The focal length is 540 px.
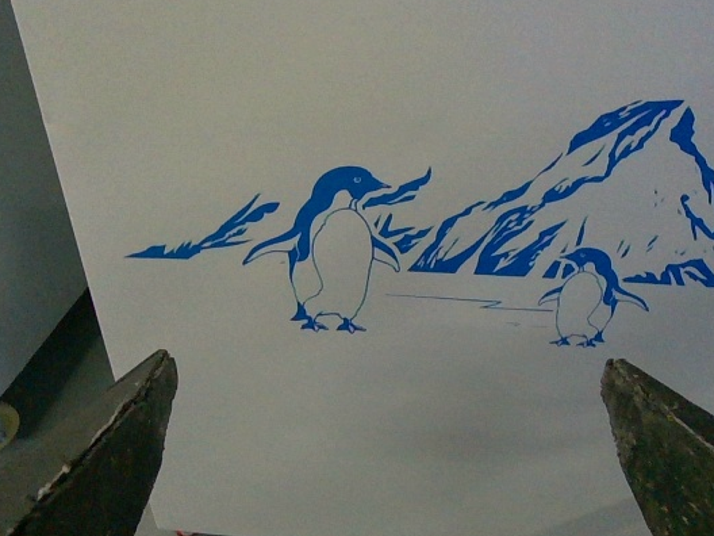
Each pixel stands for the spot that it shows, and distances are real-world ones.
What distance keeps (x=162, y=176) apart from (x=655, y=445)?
321 mm

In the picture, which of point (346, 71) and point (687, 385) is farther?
point (687, 385)

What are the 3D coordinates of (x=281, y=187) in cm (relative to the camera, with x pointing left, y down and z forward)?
(4.8, -5.1, 34.2)

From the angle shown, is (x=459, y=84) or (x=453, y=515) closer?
(x=459, y=84)

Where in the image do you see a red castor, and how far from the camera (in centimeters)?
[185, 535], 59.7 centimeters

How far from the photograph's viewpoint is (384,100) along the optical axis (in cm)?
31.0

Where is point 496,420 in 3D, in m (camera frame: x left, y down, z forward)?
(-0.113, 0.123, 0.441)

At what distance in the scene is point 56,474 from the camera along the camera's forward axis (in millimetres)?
66

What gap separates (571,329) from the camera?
15.38 inches

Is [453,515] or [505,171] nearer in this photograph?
[505,171]

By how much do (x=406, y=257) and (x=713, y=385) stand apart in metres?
0.258

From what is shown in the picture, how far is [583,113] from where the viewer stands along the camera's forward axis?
310mm

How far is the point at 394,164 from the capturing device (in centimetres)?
33.0

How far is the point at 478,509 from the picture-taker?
1.657 feet

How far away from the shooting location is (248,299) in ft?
1.290

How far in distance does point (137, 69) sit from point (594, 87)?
26.1 centimetres

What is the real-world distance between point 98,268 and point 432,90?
0.873ft

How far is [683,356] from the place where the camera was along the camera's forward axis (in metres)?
0.399
